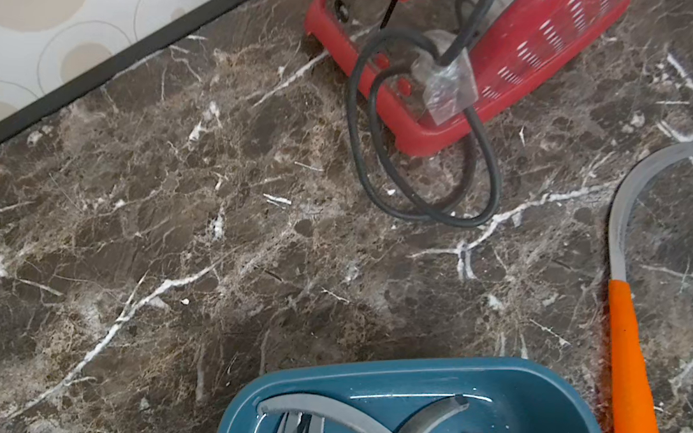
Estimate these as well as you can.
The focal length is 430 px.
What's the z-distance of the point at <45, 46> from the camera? The point at <45, 46> sits about 13.8 inches away.
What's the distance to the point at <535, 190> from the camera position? Estimated at 17.3 inches.
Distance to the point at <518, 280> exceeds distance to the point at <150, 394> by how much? Depth difference is 3.5 inches.
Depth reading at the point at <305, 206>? It's 15.4 inches away.
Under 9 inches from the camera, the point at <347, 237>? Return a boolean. false
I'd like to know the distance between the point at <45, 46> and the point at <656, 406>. Approximately 23.6 inches.
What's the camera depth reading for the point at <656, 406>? Estimated at 16.0 inches.
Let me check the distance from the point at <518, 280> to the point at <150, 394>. roughly 12.7 inches
